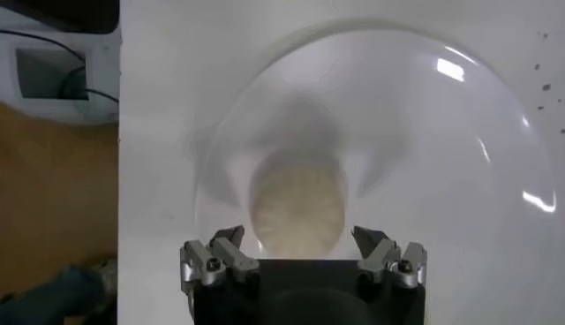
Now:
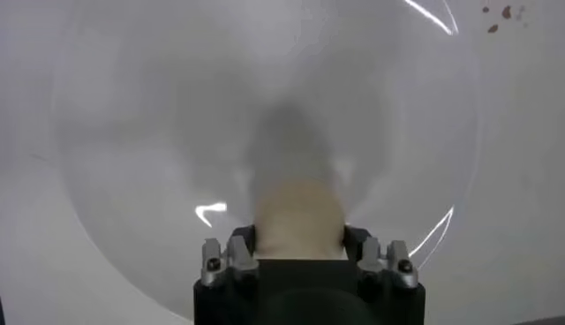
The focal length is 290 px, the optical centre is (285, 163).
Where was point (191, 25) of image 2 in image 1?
[313, 120]
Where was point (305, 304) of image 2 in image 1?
on the gripper
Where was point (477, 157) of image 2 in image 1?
[544, 259]
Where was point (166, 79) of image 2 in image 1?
[285, 162]
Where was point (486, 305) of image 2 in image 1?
out of view
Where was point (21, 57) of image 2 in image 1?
[170, 130]
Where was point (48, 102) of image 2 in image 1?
[184, 169]
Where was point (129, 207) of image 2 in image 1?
hidden
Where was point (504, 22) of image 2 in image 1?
out of view
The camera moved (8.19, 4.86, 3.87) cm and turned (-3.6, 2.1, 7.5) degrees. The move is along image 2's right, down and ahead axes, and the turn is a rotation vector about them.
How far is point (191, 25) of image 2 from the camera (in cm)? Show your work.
Match in image 1: (313, 120)
Lens distortion: small
Corrected for the turn = (313, 120) rotated by (3.6, -2.1, -7.5) degrees = (295, 99)
Disparity in x = 295 - 191 = 104 px
Pixels from centre = 295 - 285 = 10 px
Depth = (focal length * move right - pixels from centre * move ahead) / disparity = (290 * 8.19 - 10 * 3.87) / 104 = (2375.1 - 38.7) / 104 = 2336.4 / 104 = 22.5 cm
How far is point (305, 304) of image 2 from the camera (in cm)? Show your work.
Match in image 1: it moves with the camera, so can't triangulate
Depth by eye ~ 12.8 cm
